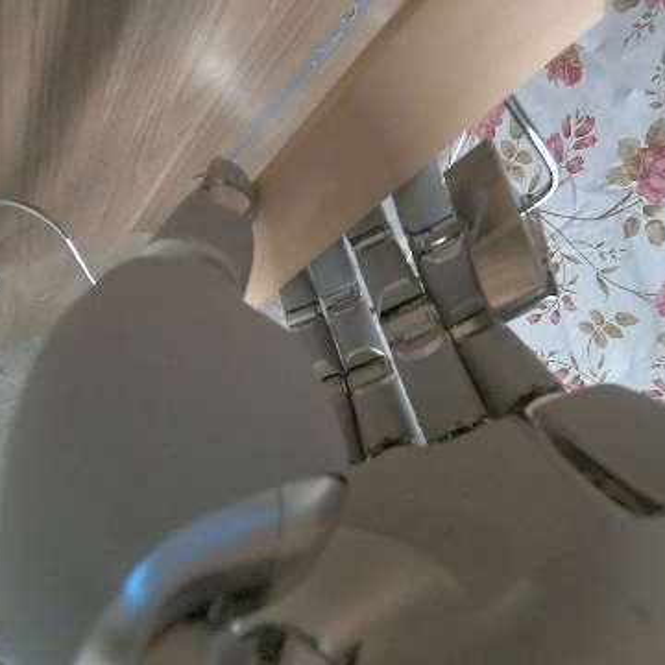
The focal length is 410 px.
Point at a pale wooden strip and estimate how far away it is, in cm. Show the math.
Location: (385, 111)
Edges: (353, 64), (433, 159)
Apparent size = √((433 - 353)² + (159 - 64)²) = 124 px
Real size ≈ 2.9 cm
Depth = focal length × real size / apparent size = 410 × 2.9 / 124 = 9.6 cm
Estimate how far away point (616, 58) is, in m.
0.414
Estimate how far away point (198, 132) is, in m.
0.344
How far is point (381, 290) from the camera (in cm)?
12.7
